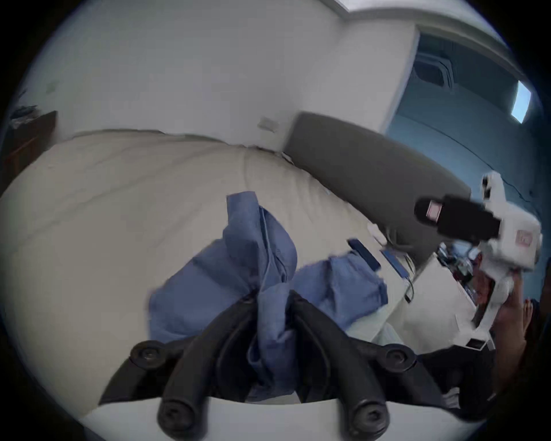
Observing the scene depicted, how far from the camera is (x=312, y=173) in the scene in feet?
3.98

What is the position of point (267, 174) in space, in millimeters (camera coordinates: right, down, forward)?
(-43, -244, 821)

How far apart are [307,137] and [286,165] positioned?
0.34 m

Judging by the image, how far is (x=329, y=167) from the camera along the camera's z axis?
107.4cm

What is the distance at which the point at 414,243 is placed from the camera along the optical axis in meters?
0.62

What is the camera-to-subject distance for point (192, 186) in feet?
1.50

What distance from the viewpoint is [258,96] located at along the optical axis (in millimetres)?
1110

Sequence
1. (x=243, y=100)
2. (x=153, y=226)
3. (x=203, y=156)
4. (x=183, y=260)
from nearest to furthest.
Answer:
(x=183, y=260) → (x=153, y=226) → (x=203, y=156) → (x=243, y=100)

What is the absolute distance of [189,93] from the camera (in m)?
0.85

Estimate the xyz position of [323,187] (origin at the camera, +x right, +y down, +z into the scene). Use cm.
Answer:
(30.4, -21.4, 100.7)

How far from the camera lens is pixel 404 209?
669 mm

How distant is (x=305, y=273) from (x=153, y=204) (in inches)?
14.86

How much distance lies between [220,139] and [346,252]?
1285 millimetres

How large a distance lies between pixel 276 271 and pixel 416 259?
867mm

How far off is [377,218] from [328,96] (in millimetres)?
1126

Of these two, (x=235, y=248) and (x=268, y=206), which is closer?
(x=235, y=248)

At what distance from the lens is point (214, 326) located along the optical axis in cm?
6.6

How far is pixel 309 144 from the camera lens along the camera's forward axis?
1.22 meters

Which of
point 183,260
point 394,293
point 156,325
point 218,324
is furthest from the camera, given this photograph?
point 394,293

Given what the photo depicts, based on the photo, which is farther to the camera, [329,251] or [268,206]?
[268,206]

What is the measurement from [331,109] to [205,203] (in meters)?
1.30

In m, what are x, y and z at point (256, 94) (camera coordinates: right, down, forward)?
(-0.157, -1.058, 1.085)

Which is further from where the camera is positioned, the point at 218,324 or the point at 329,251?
the point at 329,251
